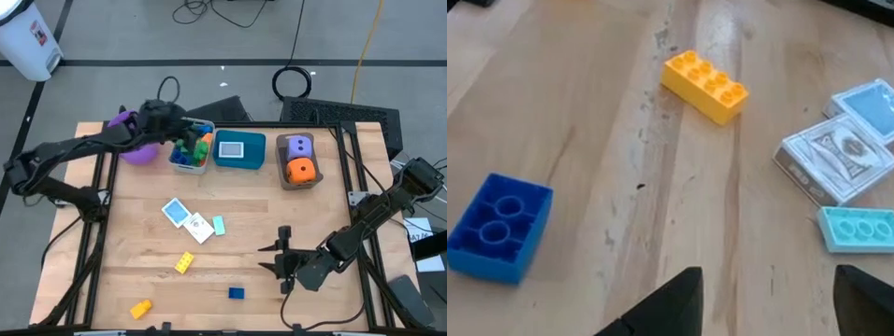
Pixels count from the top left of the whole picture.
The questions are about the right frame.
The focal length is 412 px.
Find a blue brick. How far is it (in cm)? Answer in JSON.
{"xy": [498, 227], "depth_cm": 19.3}
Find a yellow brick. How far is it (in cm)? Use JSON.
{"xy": [704, 84], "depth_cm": 31.4}
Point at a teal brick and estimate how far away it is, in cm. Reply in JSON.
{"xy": [865, 228], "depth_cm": 29.1}
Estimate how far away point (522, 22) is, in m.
0.319
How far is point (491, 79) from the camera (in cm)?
27.4
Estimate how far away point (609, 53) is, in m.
0.331
